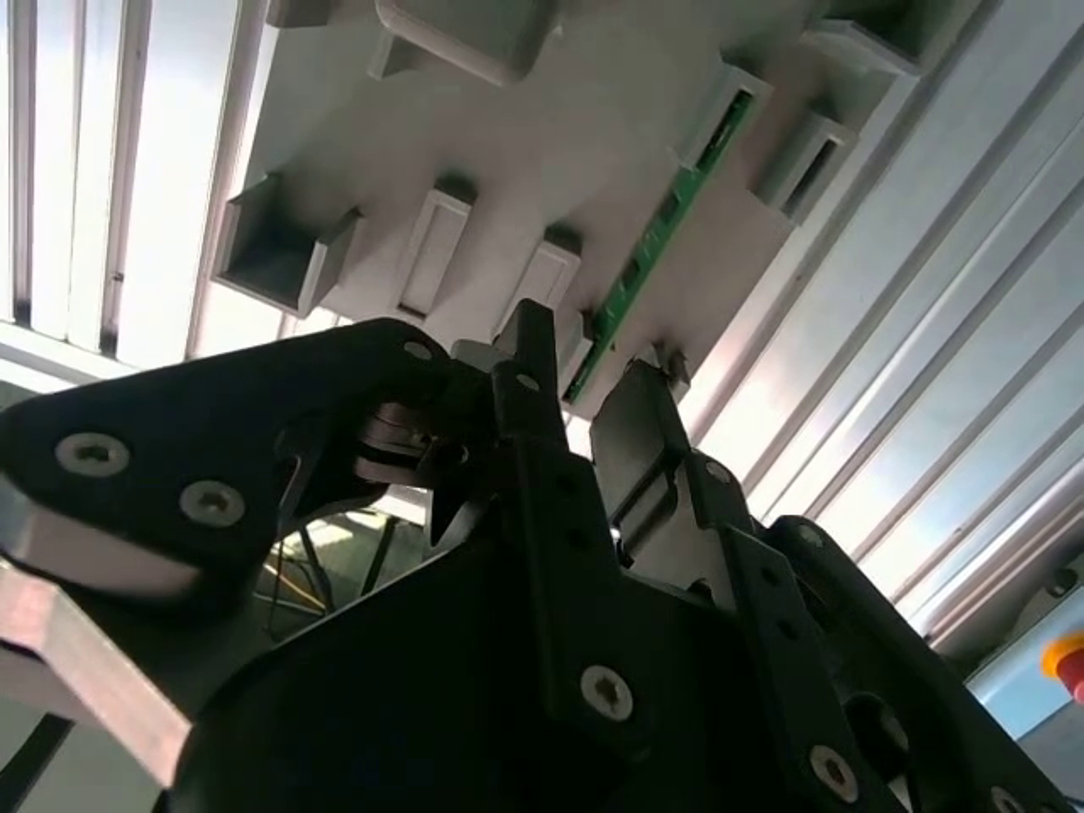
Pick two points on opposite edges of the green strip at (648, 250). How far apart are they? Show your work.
Real size ≈ 12.1 cm
Endpoints: (577, 371), (744, 92)
Apparent size = √((744 − 577)² + (371 − 92)²) = 325 px
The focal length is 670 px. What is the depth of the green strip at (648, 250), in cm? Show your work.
Depth = focal length × real size ÷ apparent size = 670 × 12.1 ÷ 325 = 24.9 cm
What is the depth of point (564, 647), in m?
0.068
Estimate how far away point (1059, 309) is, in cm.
28.6
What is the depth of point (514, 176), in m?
0.261
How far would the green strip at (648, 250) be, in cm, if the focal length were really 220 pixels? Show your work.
Depth = focal length × real size ÷ apparent size = 220 × 12.1 ÷ 325 = 8.2 cm
